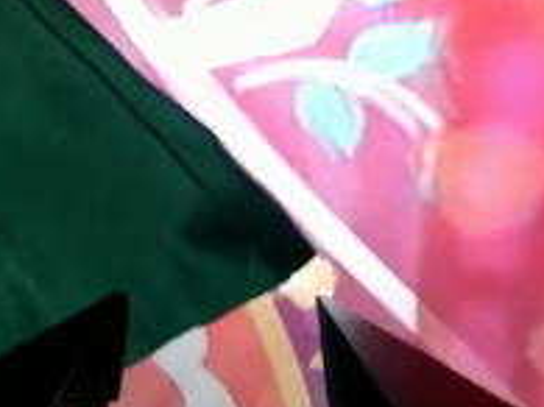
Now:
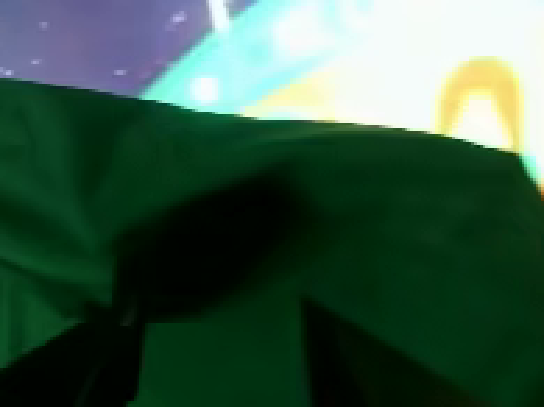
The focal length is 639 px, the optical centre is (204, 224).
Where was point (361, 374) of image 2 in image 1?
on the gripper
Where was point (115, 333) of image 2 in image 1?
on the gripper
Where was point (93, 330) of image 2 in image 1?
on the gripper
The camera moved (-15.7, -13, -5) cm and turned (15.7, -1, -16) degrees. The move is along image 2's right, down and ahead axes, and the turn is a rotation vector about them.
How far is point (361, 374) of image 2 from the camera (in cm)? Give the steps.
Match in image 1: it moves with the camera, so can't triangulate
Depth by eye ≈ 13.9 cm
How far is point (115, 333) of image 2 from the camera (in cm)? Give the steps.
Match in image 1: it moves with the camera, so can't triangulate
Depth by eye ≈ 16.3 cm
